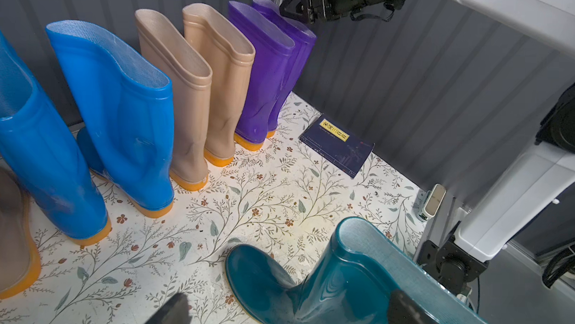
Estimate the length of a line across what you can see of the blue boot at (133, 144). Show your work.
Actual size: about 28.2 cm
Endpoints: (100, 27), (154, 217)
Size in the image = sqrt((154 - 100)^2 + (217 - 27)^2) = 198 px
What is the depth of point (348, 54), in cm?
70.8
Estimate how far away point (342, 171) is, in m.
0.646
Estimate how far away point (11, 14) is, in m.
0.378
